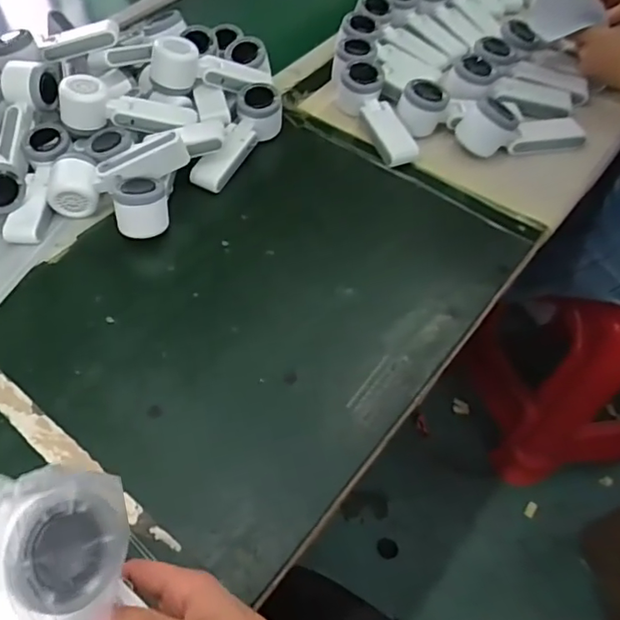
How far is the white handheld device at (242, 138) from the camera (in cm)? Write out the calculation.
Edge pixels: (275, 87), (209, 191)
True size ≈ 15.6 cm
Apparent size = sqrt((275 - 209)^2 + (191 - 87)^2) = 123 px
Focal length ≈ 560 px
Distance from the camera = focal length * true size / apparent size = 560 * 15.6 / 123 = 71.0 cm
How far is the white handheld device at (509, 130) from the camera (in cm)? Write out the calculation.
Edge pixels: (454, 136), (578, 124)
True size ≈ 15.4 cm
Apparent size = sqrt((578 - 454)^2 + (136 - 124)^2) = 125 px
Distance from the camera = focal length * true size / apparent size = 560 * 15.4 / 125 = 69.0 cm
